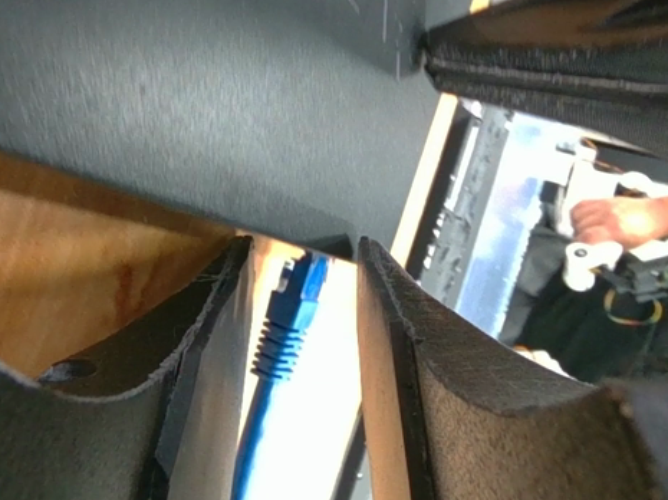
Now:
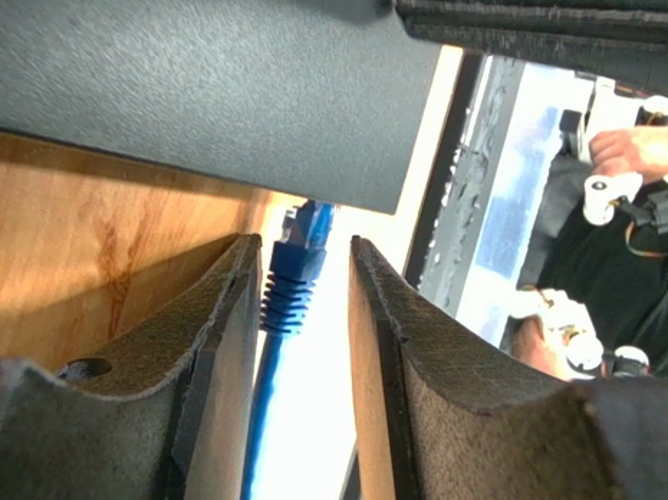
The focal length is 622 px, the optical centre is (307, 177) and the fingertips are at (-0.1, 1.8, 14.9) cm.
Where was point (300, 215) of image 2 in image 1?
[297, 267]
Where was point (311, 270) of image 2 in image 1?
[303, 320]
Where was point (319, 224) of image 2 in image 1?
[314, 277]
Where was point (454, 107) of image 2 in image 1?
[440, 174]
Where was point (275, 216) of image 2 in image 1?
[273, 266]
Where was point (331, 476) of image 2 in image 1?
out of view
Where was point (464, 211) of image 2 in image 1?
[446, 274]
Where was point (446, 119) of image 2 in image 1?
[432, 186]
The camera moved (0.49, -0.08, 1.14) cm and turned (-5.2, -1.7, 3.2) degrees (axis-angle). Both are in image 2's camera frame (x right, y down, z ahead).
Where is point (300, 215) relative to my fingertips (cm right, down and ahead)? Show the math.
Same point in image 1: (297, 267)
Lens distortion: small
With the camera's turn undone = (297, 267) rotated by (5.2, 1.7, -3.2) degrees = (319, 210)
Shift in x = 319 − 300 = 19 px
Pixels from centre = 319 − 307 = 12 px
Depth = (focal length × move right − pixels from centre × move ahead) ÷ shift = (622 × 0.49 − 12 × 1.14) ÷ 19 = (304.78 − 13.68) ÷ 19 = 291.1 ÷ 19 = 15.3 cm
Right of the camera = (x − centre x) × depth ÷ focal length = (300 − 307) × 15.3 ÷ 622 = -0.2 cm
Down from the camera = (y − centre y) × depth ÷ focal length = (215 − 177) × 15.3 ÷ 622 = 0.9 cm
From the fingertips = (right, down, depth) − fingertips = (-0.2, 0.9, 15.3) − (-0.1, 1.8, 14.9) = (-0.1, -0.9, 0.4) cm
Between the fingers? maybe
